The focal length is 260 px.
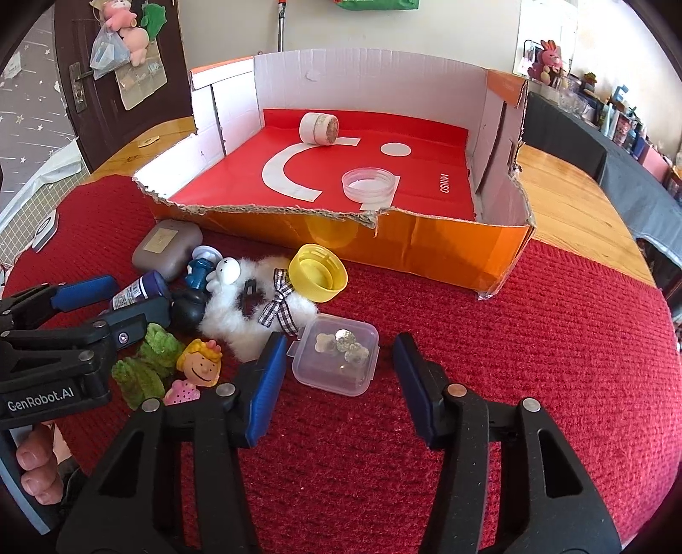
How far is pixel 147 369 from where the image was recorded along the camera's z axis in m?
0.094

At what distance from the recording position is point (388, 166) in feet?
0.750

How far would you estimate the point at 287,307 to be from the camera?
0.123 metres

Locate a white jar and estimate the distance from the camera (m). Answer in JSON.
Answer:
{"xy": [319, 128], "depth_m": 0.238}

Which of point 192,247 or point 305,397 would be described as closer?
point 305,397

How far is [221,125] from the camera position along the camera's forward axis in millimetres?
237

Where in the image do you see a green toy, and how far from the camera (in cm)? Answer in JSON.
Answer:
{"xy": [145, 367], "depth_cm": 9.4}

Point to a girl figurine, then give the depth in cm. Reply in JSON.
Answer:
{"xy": [200, 362], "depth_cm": 10.2}

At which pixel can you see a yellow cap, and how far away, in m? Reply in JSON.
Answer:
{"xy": [318, 273], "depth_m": 0.136}

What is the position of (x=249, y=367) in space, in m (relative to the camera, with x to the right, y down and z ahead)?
(-0.033, 0.035, 0.089)

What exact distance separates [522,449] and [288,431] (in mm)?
91

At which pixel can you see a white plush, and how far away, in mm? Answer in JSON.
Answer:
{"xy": [256, 307], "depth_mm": 126}

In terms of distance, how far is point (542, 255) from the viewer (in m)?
0.159

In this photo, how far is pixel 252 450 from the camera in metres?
0.092

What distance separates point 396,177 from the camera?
0.214 meters

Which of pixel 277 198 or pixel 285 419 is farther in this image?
pixel 277 198

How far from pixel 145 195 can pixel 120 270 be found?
66 millimetres

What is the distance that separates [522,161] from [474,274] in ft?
0.930

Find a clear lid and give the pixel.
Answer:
(369, 183)

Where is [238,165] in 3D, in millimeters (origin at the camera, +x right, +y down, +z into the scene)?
(-102, -108, 239)

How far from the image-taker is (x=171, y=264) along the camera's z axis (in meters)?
0.142

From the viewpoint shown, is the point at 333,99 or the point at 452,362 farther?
the point at 333,99

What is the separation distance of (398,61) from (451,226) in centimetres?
23.4
